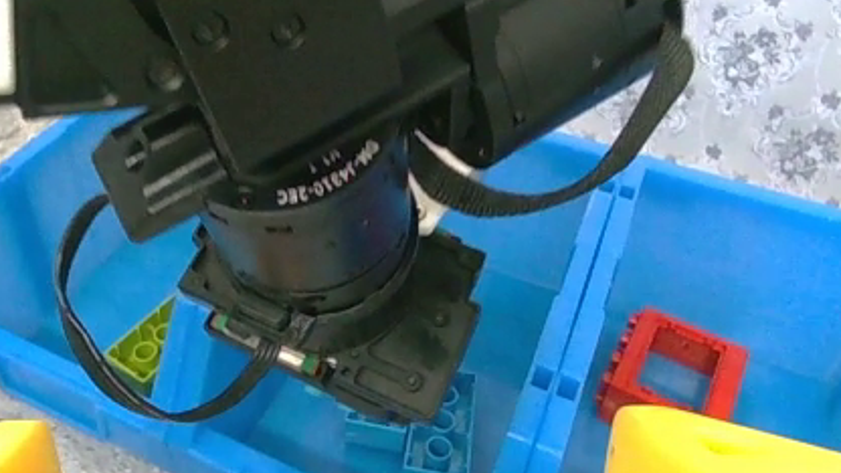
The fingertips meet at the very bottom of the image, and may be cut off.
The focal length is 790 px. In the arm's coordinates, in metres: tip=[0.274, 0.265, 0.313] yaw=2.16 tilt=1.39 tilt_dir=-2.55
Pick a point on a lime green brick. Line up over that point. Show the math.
Lime green brick: at (140, 344)
Where the gripper would land: below the picture
Error right in the picture ~ -0.107 m
Error up in the picture ~ 0.239 m
Picture right, in the arm's axes = (cos(yaw), sin(yaw)) = (cos(2.16), sin(2.16)) = (-0.556, 0.831)
Picture up, in the arm's axes = (-sin(yaw), cos(yaw)) = (-0.831, -0.556)
Move = error right * picture right + error up * picture up = -0.107 * (-0.556, 0.831) + 0.239 * (-0.831, -0.556) = (-0.139, -0.222) m
New position = tip + move = (0.274, 0.265) + (-0.139, -0.222) = (0.135, 0.043) m
Distance to move = sqrt((-0.139)**2 + (-0.222)**2) = 0.262 m
Lined up before the move (within 0.02 m)? 0.262 >= 0.02, so no
